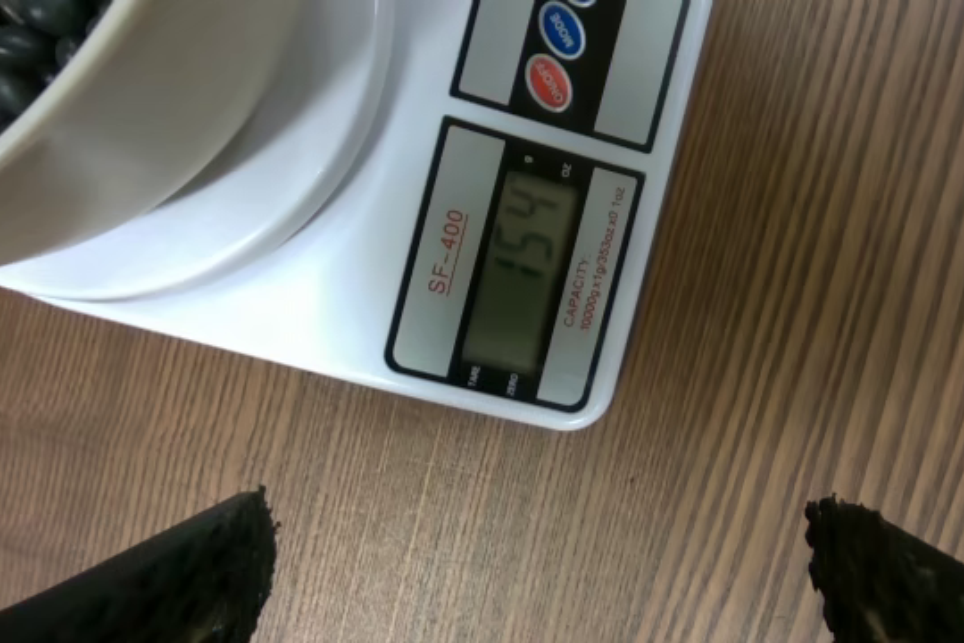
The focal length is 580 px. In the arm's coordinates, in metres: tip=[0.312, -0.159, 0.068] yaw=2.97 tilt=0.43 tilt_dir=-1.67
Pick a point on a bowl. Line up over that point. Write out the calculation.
Bowl: pixel (163, 124)
Where the gripper would land: (561, 440)
Error right in the picture ≈ -0.059 m
Error up in the picture ≈ 0.063 m
Picture right, in the arm's axes = (cos(yaw), sin(yaw)) = (cos(2.97), sin(2.97)) = (-0.985, 0.171)
Picture up, in the arm's axes = (-sin(yaw), cos(yaw)) = (-0.171, -0.985)
Move = error right × picture right + error up × picture up = -0.059 × (-0.985, 0.171) + 0.063 × (-0.171, -0.985) = (0.047, -0.072) m
Target = tip + move = (0.312, -0.159) + (0.047, -0.072) = (0.359, -0.231) m
Distance to move = √(0.047² + (-0.072)²) = 0.086 m
Already lined up (within 0.02 m)? 0.086 ≥ 0.02, so no
